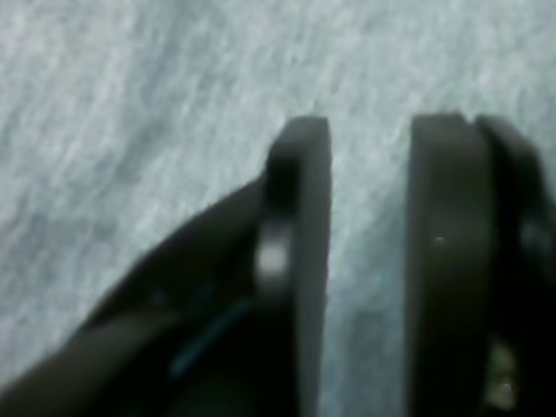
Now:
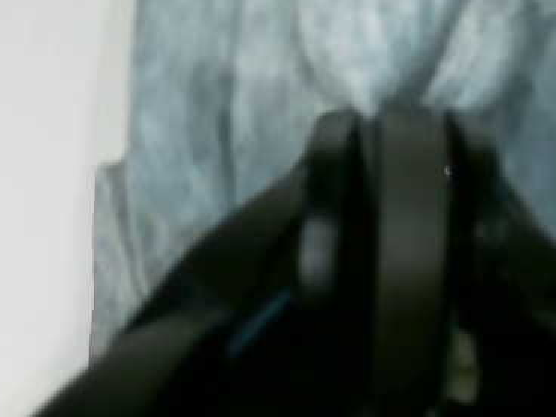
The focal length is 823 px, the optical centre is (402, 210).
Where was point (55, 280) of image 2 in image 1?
out of view
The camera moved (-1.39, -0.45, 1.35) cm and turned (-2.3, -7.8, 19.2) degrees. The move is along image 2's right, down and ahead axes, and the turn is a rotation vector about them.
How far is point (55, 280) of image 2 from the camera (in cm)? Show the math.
Match in image 1: out of view, so can't triangulate
Depth by eye ~ 16.3 cm
